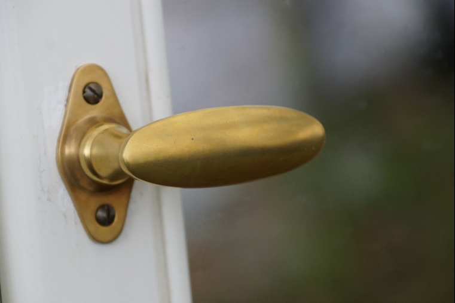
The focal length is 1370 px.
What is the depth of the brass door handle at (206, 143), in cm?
44.0
